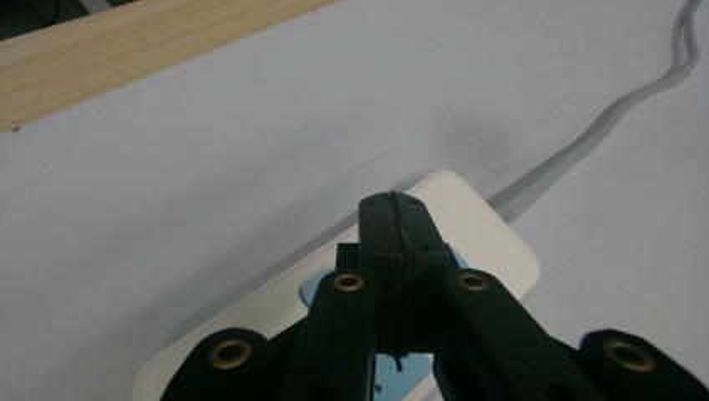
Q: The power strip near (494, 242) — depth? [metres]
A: It's 0.172m away.
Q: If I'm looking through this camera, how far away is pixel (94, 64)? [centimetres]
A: The camera is 24.6cm from pixel (94, 64).
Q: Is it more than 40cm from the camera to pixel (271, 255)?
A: No
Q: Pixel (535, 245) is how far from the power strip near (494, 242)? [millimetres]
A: My estimate is 55mm.
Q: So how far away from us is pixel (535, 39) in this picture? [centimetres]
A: It's 30.1cm away.
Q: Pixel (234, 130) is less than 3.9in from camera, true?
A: No
